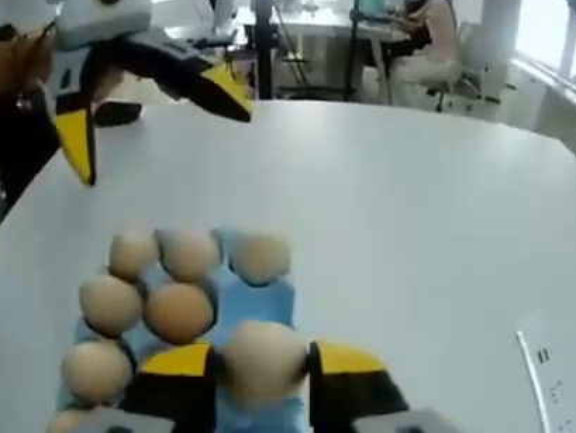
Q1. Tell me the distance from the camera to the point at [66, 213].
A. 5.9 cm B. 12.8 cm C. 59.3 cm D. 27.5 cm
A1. D

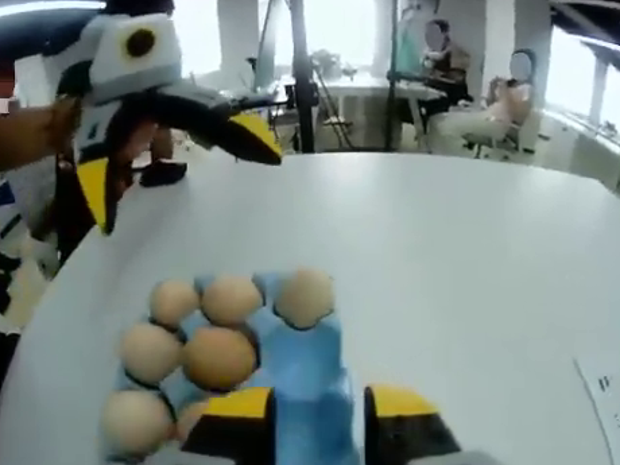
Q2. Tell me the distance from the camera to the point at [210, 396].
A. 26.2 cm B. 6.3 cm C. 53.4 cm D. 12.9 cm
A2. D

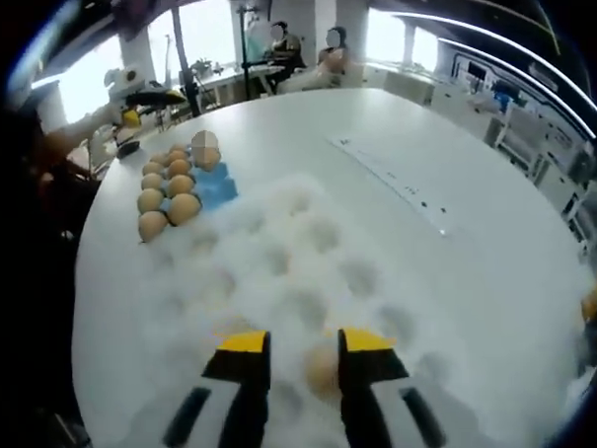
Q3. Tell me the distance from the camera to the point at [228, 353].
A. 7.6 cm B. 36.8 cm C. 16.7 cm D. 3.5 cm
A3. A

